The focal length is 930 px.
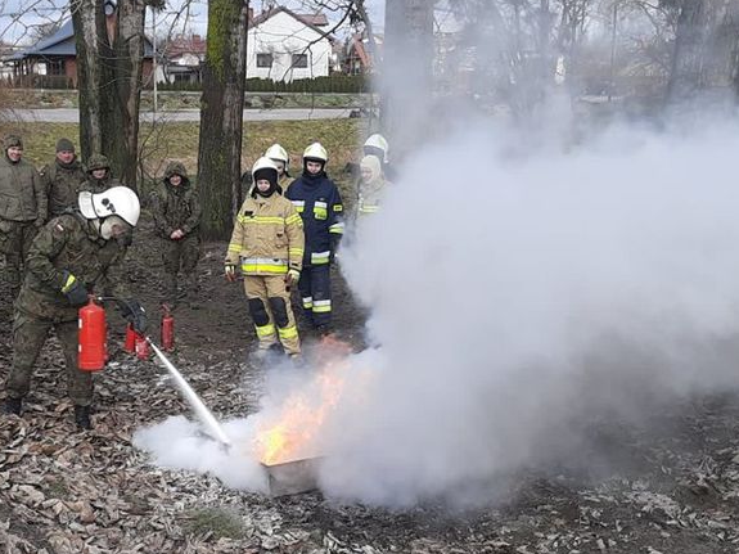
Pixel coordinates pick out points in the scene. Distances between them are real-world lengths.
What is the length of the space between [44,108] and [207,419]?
37084 mm

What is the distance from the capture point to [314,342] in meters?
10.8

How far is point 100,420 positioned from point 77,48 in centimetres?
828

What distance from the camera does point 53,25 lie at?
36.3 feet

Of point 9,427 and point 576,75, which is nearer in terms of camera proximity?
point 9,427

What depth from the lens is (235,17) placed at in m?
14.4

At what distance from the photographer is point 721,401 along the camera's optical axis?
351 inches

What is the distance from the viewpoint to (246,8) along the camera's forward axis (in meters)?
14.5

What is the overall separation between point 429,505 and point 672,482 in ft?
6.43

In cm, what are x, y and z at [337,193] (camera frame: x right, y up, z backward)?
(-38, 97, -1084)

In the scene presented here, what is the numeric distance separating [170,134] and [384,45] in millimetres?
21461

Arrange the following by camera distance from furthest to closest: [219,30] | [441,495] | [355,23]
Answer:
[219,30] > [355,23] > [441,495]

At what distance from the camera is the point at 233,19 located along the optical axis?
1437cm

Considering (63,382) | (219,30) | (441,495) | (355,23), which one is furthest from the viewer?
(219,30)

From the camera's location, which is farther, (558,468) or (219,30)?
(219,30)

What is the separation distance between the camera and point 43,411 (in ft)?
27.2

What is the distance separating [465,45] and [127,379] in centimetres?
521

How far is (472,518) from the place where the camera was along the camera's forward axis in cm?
678

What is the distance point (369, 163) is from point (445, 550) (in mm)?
5462

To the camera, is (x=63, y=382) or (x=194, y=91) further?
(x=194, y=91)

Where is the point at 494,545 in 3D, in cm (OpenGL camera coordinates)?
(87, -188, -642)

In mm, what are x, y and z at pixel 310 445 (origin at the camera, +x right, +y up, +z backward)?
(-484, -1370, -7463)

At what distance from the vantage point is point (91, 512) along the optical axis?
6.52 metres
